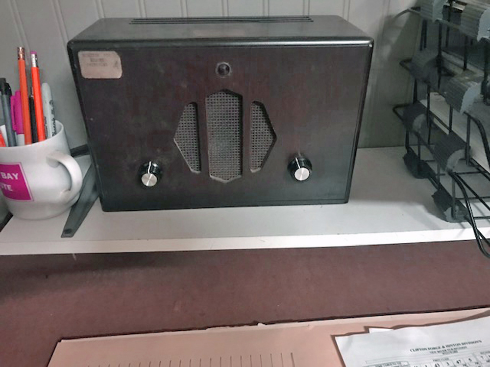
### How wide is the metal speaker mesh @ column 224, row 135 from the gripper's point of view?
3.8 cm

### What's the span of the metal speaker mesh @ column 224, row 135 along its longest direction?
10.4 cm

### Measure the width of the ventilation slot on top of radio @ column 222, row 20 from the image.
0.5 cm

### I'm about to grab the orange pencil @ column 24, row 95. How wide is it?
0.8 cm

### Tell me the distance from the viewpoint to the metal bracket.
81.1 cm

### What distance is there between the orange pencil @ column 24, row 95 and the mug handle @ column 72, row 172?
10.6 cm

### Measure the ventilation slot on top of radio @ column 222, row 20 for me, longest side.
22.2 cm

